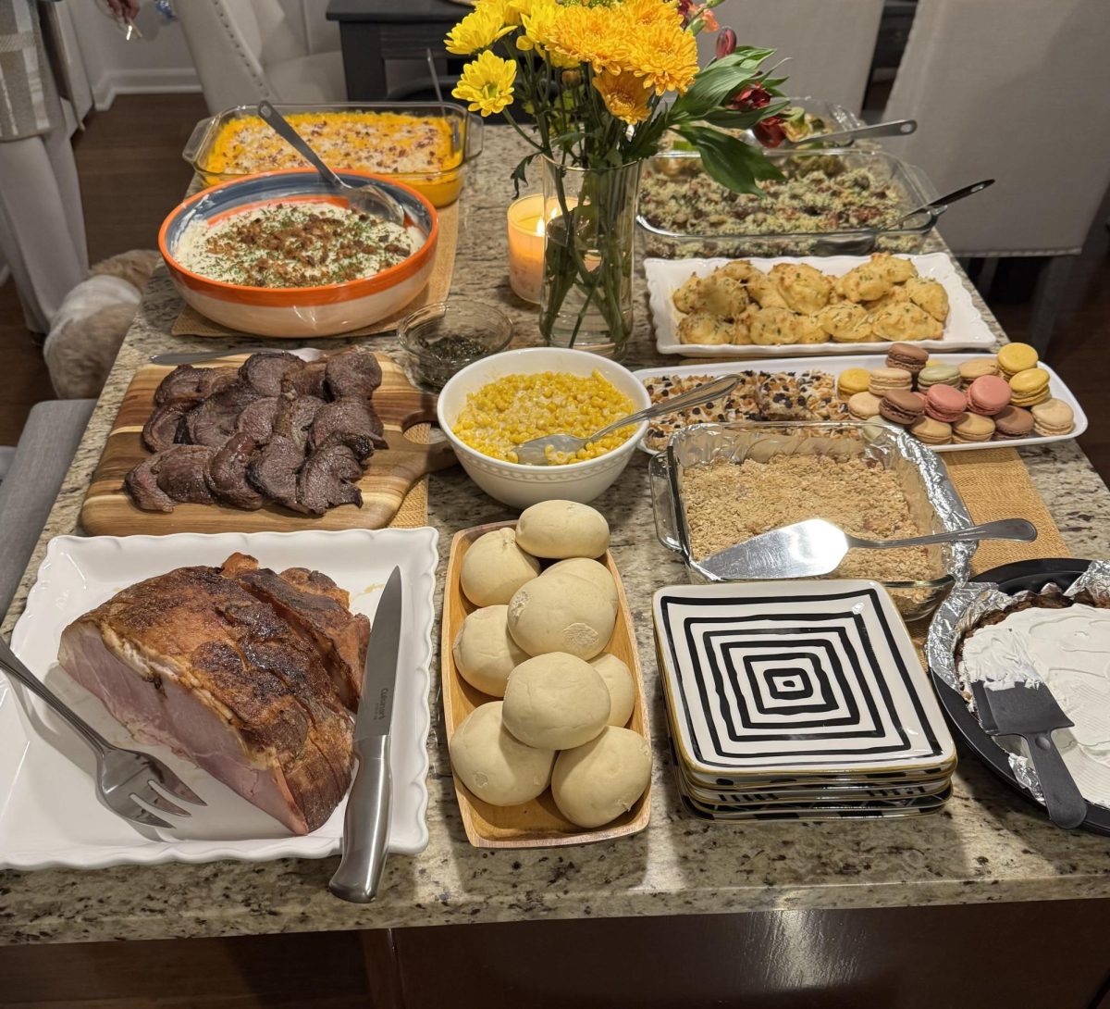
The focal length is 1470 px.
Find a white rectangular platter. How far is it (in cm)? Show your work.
Position in the image: (869, 364)
Opposite edges: (633, 373), (1086, 417)
Span in the image = √((1086 - 633)² + (417 - 373)²) = 455 px
Real span ≈ 45.2 cm
Distance from the camera = focal length × real span / span in the image = 1470 × 45.2 / 455 = 146.0 cm
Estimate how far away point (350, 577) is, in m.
1.214
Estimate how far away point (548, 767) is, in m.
1.038
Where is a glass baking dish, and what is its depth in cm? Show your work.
Position in the image: (821, 442)
Opposite edges: (653, 456), (970, 521)
Span in the image = √((970 - 653)² + (521 - 456)²) = 324 px
Real span ≈ 27.8 cm
Distance from the camera = focal length × real span / span in the image = 1470 × 27.8 / 324 = 126.1 cm
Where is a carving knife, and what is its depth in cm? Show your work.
Position in the image: (371, 758)
Opposite edges: (357, 902), (394, 568)
Span in the image = √((394 - 357)² + (902 - 568)²) = 336 px
Real span ≈ 23.4 cm
Distance from the camera = focal length × real span / span in the image = 1470 × 23.4 / 336 = 102.4 cm
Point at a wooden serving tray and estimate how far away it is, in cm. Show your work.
Position in the image: (271, 516)
Opposite edges: (91, 483), (450, 450)
Span in the image = √((450 - 91)² + (483 - 450)²) = 361 px
Real span ≈ 32.8 cm
Distance from the camera = focal length × real span / span in the image = 1470 × 32.8 / 361 = 133.6 cm
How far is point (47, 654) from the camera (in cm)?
114.0
